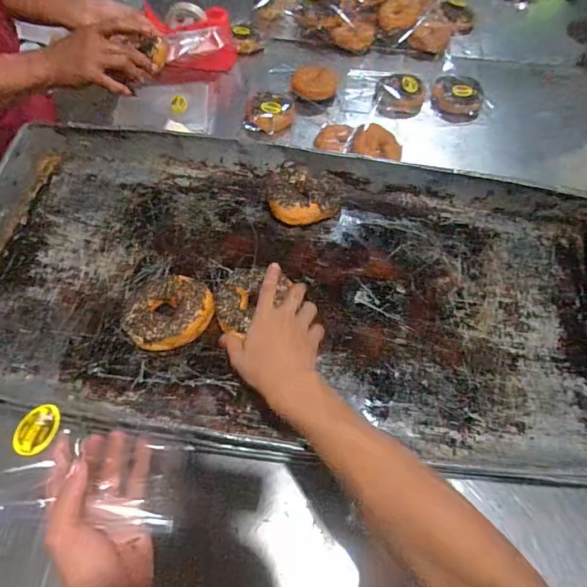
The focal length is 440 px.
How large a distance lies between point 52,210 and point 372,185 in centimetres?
44.7

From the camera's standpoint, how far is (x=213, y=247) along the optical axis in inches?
22.86

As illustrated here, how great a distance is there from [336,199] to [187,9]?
0.663 m

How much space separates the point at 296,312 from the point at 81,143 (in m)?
0.417

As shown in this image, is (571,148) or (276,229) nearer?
(276,229)

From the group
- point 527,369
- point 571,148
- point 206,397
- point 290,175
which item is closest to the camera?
point 206,397

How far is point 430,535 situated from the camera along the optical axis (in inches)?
12.01

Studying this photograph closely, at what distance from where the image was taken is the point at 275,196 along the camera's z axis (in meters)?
0.580

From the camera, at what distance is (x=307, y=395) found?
39.3 centimetres

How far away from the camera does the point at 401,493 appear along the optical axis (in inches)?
12.85

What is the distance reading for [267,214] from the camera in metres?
0.601

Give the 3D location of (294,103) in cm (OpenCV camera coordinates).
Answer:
(0.2, -39.7, 91.5)

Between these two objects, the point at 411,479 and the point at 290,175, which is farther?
the point at 290,175

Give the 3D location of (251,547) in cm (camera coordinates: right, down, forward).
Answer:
(-5.0, 30.6, 52.6)

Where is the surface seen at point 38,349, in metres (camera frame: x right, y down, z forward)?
(-0.295, 0.065, 0.505)

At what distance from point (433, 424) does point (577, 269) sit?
32.3 cm

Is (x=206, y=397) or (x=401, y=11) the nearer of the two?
(x=206, y=397)

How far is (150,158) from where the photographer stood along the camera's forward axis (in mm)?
637

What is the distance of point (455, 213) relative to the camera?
0.638 m

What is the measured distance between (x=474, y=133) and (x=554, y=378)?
0.580 m

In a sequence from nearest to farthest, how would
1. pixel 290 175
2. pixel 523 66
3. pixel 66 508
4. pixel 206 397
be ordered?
pixel 66 508 → pixel 206 397 → pixel 290 175 → pixel 523 66

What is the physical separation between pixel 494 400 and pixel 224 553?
0.369 m

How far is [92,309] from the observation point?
0.538m
